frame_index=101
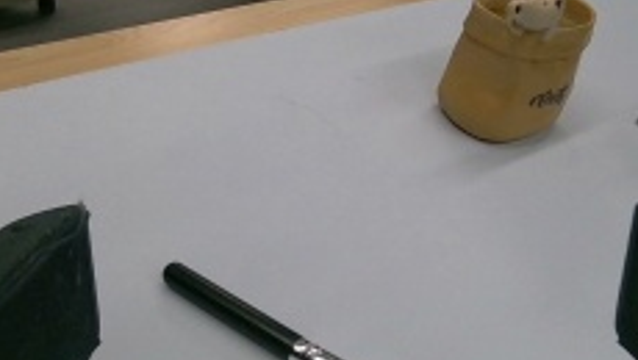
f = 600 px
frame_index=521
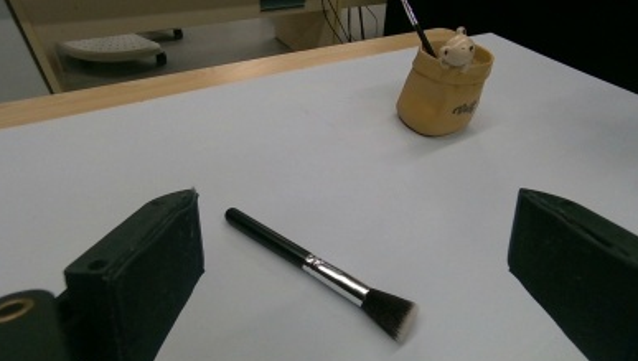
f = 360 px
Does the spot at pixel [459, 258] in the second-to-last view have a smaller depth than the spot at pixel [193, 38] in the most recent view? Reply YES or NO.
YES

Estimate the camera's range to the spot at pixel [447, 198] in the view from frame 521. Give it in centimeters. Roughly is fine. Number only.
31

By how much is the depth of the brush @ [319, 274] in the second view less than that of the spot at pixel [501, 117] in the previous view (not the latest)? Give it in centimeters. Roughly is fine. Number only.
14

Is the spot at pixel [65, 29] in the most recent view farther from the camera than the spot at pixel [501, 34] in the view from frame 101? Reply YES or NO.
YES

